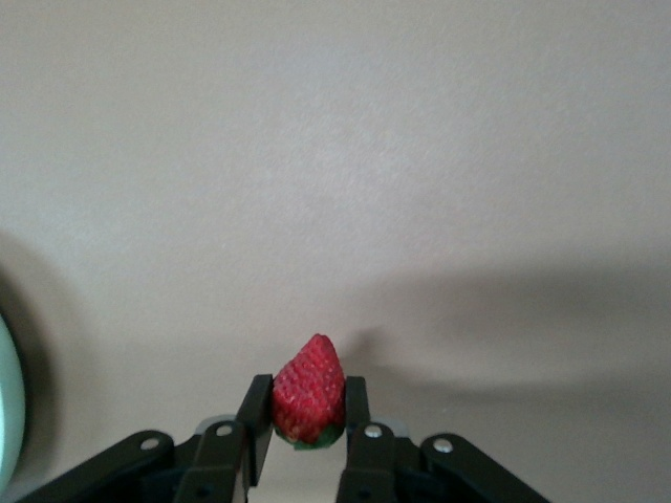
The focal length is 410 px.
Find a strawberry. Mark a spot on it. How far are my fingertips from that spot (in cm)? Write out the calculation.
Where the fingertips would meet: at (311, 400), depth ~ 16.4 cm
Strawberry: at (308, 390), depth ~ 13.8 cm
Forward = object depth - fingertip depth = 13.8 - 16.4 = -2.6 cm
Right of the fingertips ~ 0.1 cm
Down from the fingertips ~ -1.3 cm
Straight-line distance = sqrt(forward**2 + right**2 + down**2) = sqrt((-2.6)**2 + 0.1**2 + (-1.3)**2) = 2.9 cm
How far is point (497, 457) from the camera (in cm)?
17.8
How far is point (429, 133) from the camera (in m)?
0.175
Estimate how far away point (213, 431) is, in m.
0.117
